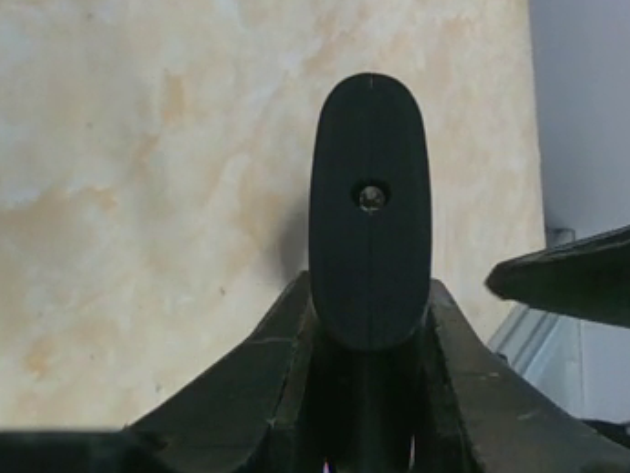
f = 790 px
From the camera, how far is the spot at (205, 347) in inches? About 13.9 inches.
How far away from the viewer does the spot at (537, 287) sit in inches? About 8.6 inches.
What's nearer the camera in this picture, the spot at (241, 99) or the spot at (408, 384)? The spot at (408, 384).
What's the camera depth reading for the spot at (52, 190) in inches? About 11.0 inches.
